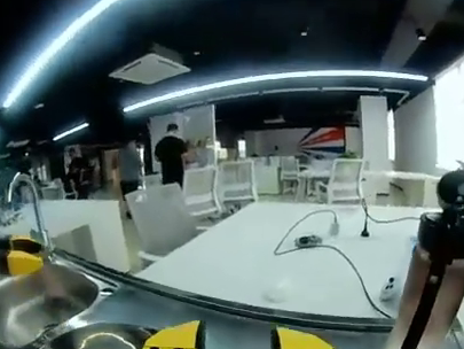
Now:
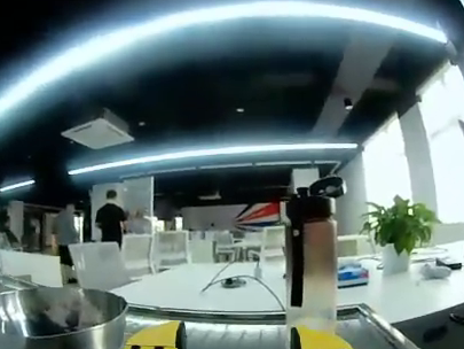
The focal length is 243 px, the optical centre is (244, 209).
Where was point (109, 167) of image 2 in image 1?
[166, 99]
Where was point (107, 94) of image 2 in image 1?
[153, 28]
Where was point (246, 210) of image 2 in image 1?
[311, 134]
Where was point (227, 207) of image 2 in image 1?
[291, 130]
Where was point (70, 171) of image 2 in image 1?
[125, 108]
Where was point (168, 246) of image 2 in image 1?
[233, 176]
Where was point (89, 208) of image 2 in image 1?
[149, 140]
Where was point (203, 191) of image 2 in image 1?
[266, 114]
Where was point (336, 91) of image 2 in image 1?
[406, 19]
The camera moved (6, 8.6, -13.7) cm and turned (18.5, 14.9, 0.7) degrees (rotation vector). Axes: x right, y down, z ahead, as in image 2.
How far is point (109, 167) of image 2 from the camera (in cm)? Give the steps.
Match in image 1: (166, 99)
Lens distortion: too large to triangulate
Depth: about 452.1 cm
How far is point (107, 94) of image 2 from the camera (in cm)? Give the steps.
Match in image 1: (153, 28)
Lens distortion: too large to triangulate
Depth: about 265.8 cm
